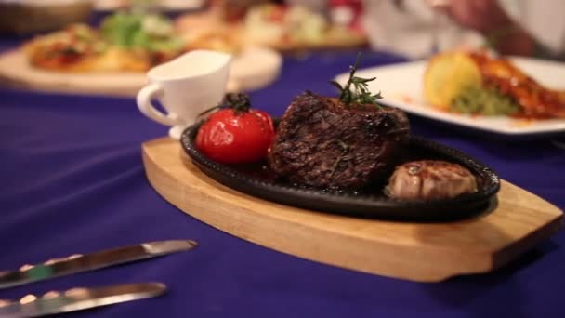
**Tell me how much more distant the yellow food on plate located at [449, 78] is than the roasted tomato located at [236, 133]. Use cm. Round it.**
~22 cm

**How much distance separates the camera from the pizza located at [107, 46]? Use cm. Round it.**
~128 cm

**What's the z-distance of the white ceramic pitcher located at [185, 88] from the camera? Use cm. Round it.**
~82 cm

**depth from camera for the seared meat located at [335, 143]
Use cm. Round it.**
~71 cm

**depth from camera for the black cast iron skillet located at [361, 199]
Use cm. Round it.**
~66 cm

